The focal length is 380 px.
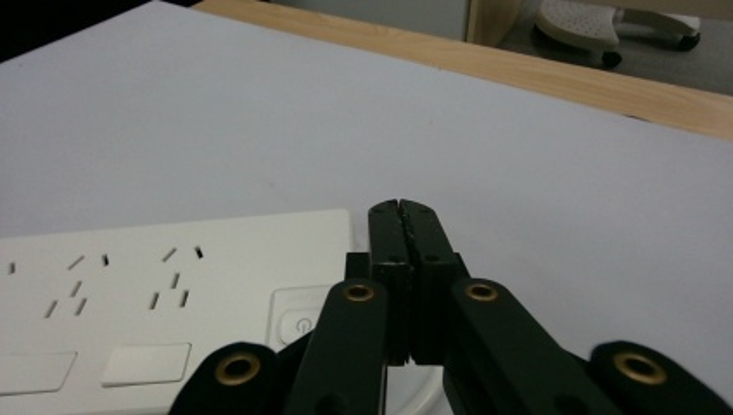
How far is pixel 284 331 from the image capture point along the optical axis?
14.0 centimetres

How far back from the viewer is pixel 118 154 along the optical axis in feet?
0.872

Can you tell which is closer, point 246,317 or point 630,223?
point 246,317

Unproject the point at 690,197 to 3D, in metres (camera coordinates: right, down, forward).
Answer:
(0.174, -0.005, 0.200)

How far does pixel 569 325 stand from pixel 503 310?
0.116 meters

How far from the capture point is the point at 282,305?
0.486 feet

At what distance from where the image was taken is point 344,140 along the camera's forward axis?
0.840ft

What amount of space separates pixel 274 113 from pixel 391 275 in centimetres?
23.8

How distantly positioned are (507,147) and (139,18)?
460 millimetres

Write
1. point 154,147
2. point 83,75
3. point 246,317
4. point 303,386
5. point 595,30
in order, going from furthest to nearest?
1. point 595,30
2. point 83,75
3. point 154,147
4. point 246,317
5. point 303,386

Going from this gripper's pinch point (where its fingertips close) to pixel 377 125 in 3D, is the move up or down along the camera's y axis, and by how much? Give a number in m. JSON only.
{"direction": "up", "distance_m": 0.064}

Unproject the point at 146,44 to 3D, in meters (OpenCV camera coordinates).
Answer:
(-0.233, -0.173, 0.395)

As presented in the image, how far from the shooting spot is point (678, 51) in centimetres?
136.4

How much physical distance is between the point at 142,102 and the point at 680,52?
175.7 cm

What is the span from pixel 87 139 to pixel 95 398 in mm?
226

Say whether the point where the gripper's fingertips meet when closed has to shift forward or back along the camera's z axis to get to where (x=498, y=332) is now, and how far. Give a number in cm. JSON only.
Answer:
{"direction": "back", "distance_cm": 5.3}

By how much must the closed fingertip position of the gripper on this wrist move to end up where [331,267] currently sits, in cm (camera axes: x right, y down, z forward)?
(-2.3, 1.9, 4.6)

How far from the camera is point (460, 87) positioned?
29.1 centimetres

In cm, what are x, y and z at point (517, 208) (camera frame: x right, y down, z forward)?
(8.3, 0.1, 20.4)

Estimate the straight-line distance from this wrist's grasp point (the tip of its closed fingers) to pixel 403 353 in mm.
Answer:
41

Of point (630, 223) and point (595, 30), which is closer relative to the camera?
point (630, 223)

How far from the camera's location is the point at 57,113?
12.25 inches

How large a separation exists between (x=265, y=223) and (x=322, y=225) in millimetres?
28

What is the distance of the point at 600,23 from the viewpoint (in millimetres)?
1366

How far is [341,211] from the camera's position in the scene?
0.179m

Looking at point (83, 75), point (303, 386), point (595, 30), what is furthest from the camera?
point (595, 30)
